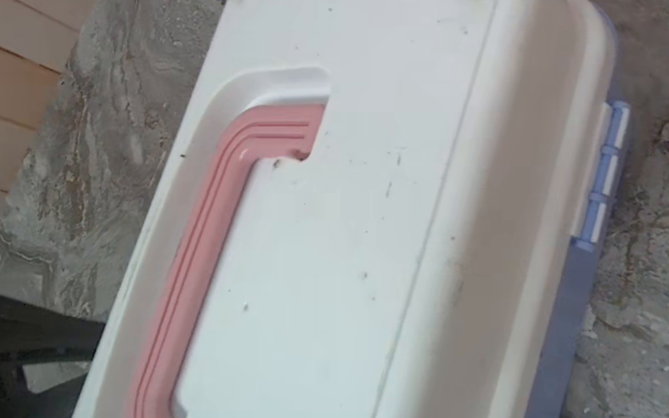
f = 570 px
Compute the depth of the spot at (356,374) in camera coordinates.
~16.7 centimeters.
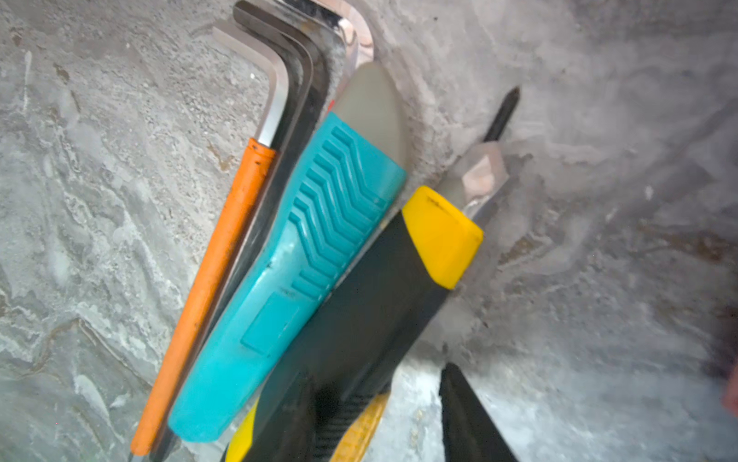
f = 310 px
Compute the depth of the spot at (185,363) in camera coordinates.
~14.6 centimeters.
